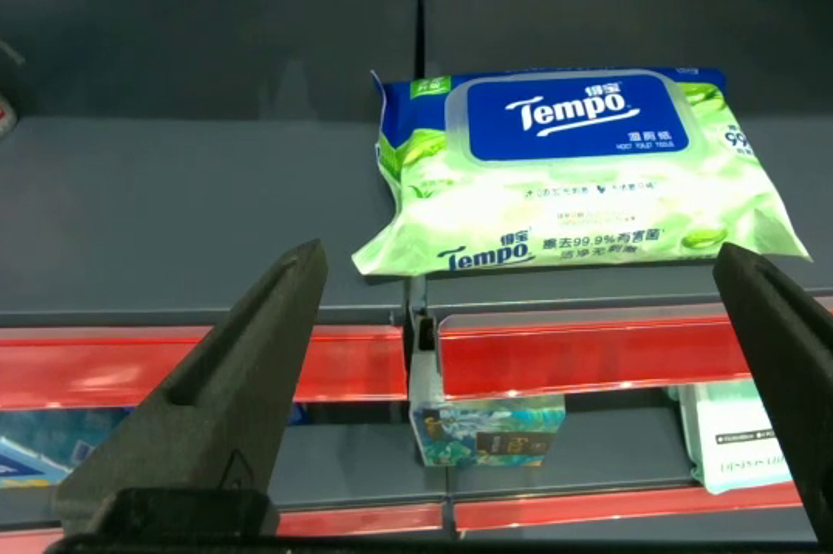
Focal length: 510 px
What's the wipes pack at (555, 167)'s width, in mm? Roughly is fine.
99 millimeters
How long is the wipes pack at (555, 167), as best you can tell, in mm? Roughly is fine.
167 millimeters
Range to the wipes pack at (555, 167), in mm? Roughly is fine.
218 millimeters
